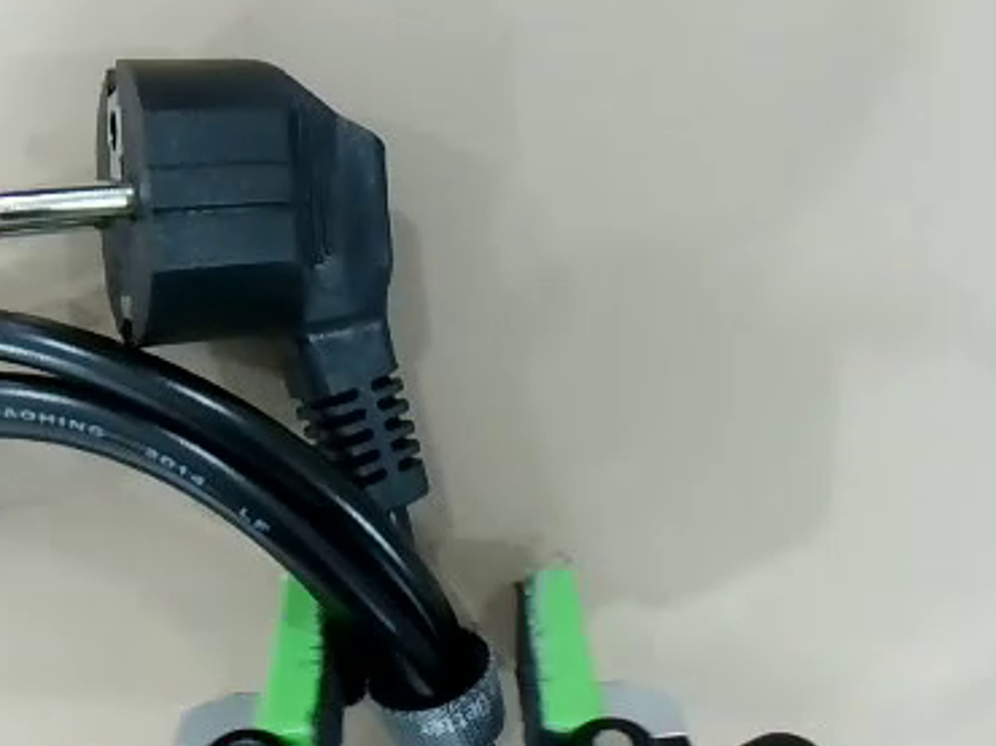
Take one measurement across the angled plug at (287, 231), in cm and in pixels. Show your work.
Actual size: about 3.3 cm
Endpoints: (212, 341), (360, 126)
Apparent size = sqrt((360 - 212)^2 + (341 - 126)^2) = 261 px
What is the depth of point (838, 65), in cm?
14.3
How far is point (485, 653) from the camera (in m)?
0.134
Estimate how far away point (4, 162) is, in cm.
13.9
